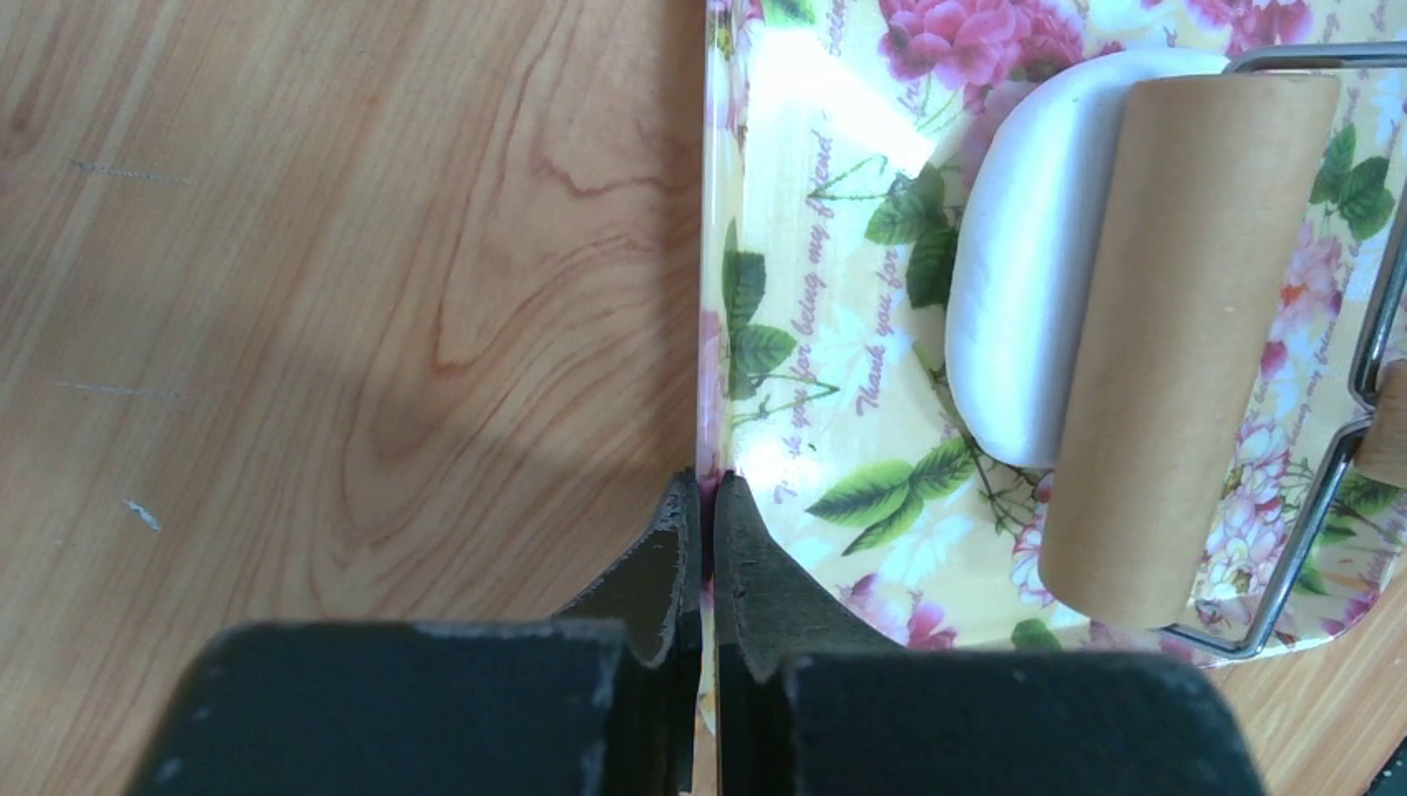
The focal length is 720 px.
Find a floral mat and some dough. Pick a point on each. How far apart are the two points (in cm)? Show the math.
Floral mat: at (832, 332), depth ≈ 14.8 cm
Dough: at (1019, 282), depth ≈ 14.0 cm
Offset across the image ≈ 3.7 cm
Depth offset = 14.8 - 14.0 = 0.8 cm
Straight-line distance = √(offset across the image² + depth offset²) = √(3.7² + 0.8²) = 3.8 cm
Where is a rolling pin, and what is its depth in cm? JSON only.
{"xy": [1187, 332], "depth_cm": 12.8}
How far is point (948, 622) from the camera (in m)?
0.18
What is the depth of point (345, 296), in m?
0.12
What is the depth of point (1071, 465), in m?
0.15
